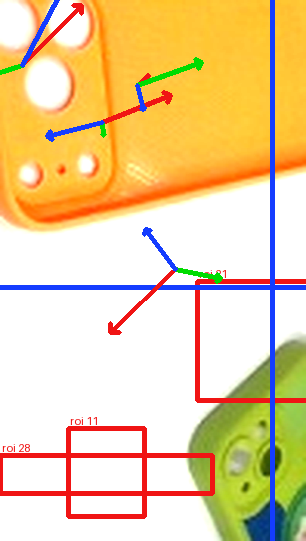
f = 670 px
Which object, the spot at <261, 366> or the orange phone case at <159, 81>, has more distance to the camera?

spot at <261, 366>

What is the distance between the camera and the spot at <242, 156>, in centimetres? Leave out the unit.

25.0

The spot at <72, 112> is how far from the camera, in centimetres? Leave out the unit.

20.3

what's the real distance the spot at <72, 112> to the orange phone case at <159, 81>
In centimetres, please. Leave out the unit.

3.6

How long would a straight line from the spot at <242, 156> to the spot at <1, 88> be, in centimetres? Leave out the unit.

10.0

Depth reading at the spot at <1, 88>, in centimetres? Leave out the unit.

18.7

